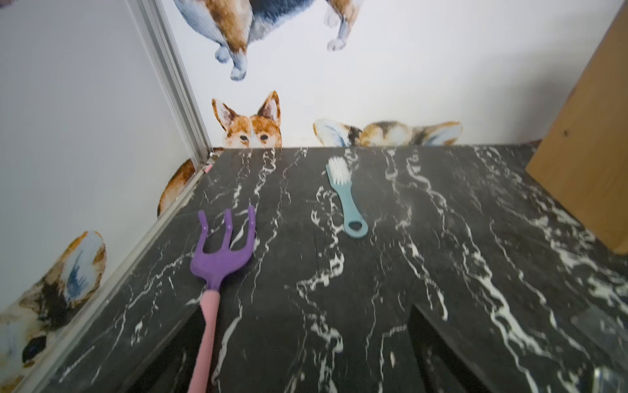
Report the depth value at the spot at pixel <254, 39>. Answer in m. Use a full sentence. Answer: The camera is separated from the spot at pixel <254, 39> by 0.386 m.
Report the depth value at the toy fork at <222, 252>. Answer in m. Use a full sentence. Answer: The camera is separated from the toy fork at <222, 252> by 0.260 m.
Report the depth value at the spot at pixel <422, 315>. Answer in m. Use a full sentence. Answer: The camera is separated from the spot at pixel <422, 315> by 0.078 m.
Report the depth value at the spot at pixel <230, 205>. Answer in m. Use a full sentence. Answer: The camera is separated from the spot at pixel <230, 205> by 0.335 m.
